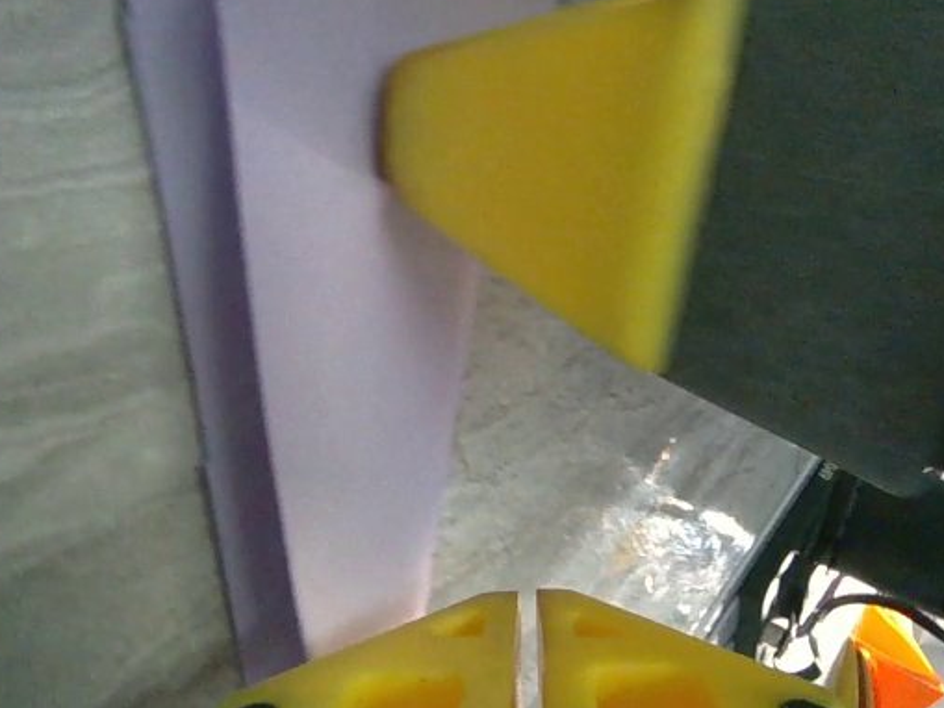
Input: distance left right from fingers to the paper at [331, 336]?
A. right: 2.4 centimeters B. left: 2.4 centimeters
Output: B
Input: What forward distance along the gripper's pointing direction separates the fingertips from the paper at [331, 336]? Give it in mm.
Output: 11 millimeters.
